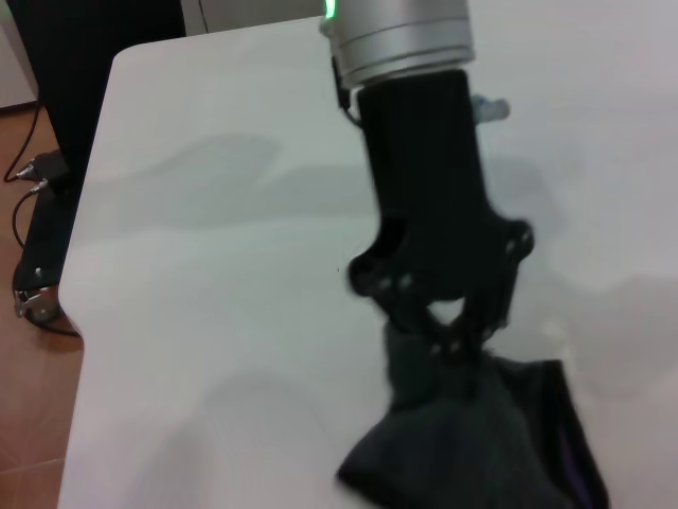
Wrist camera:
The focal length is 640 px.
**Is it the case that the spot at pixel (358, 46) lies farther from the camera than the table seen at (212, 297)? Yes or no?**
no

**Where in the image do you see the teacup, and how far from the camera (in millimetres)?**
I don't see the teacup anywhere in the frame.

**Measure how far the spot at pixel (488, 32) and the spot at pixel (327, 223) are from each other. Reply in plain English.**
About 318 millimetres apart.

